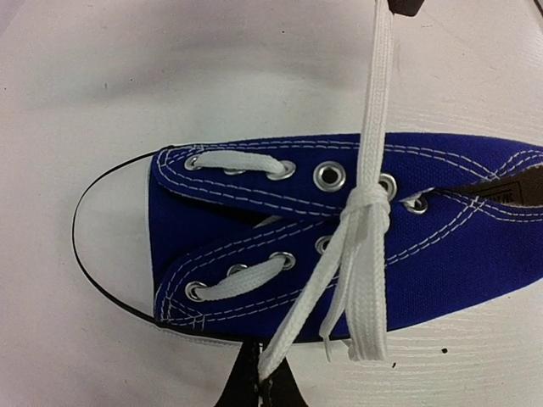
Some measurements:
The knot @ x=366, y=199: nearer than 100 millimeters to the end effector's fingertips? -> Yes.
